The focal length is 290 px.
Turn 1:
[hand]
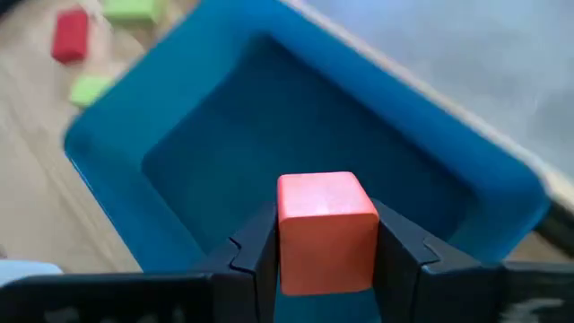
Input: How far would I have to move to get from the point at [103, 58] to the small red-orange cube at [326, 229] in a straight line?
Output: 0.335 metres
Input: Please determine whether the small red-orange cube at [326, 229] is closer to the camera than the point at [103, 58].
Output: yes
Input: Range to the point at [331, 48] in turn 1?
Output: 0.207 metres
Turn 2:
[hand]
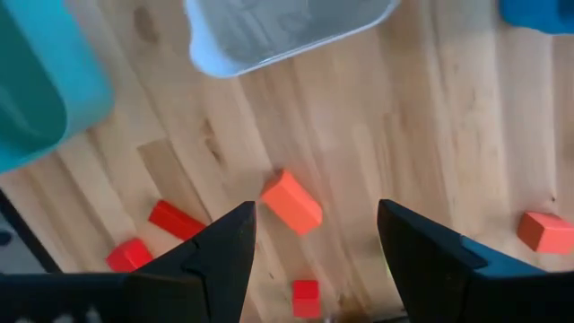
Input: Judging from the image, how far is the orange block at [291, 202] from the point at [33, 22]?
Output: 0.240 metres
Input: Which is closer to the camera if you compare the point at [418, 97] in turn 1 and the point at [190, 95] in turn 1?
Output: the point at [418, 97] in turn 1
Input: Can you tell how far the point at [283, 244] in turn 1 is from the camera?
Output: 0.085 metres
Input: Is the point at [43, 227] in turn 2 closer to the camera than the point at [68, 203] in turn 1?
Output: no
